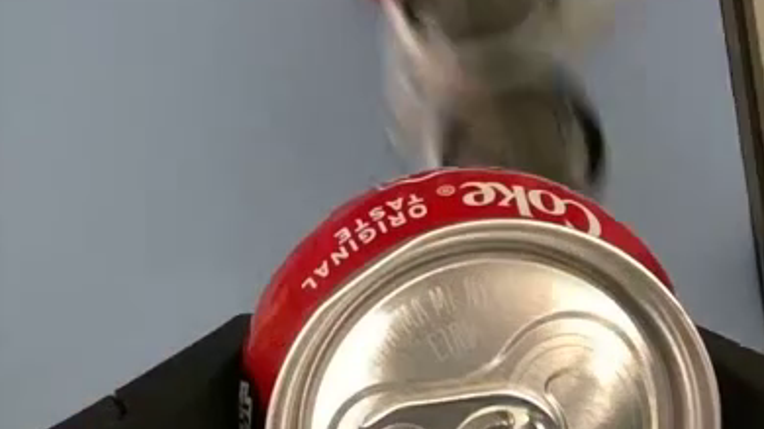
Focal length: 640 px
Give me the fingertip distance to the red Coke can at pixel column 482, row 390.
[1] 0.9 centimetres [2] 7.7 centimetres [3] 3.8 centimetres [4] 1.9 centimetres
3
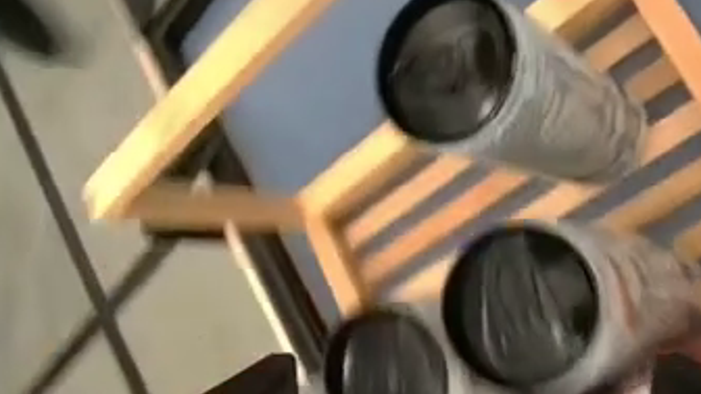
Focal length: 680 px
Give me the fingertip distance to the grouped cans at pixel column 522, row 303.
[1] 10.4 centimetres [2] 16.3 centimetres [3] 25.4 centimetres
1
